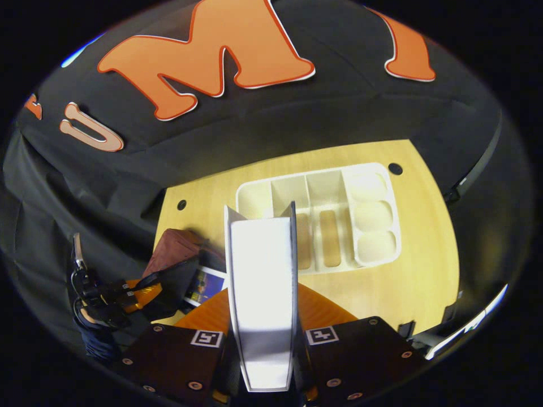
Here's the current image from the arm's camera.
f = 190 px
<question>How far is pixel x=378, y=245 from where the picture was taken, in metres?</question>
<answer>~0.319 m</answer>
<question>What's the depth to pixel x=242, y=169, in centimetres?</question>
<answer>~69.2 cm</answer>
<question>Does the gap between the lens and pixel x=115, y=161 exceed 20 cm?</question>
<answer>yes</answer>
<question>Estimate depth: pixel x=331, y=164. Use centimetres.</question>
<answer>~59.1 cm</answer>
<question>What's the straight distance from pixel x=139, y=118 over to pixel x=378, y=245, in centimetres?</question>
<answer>~63.2 cm</answer>
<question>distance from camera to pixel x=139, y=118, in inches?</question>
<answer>~12.6 in</answer>
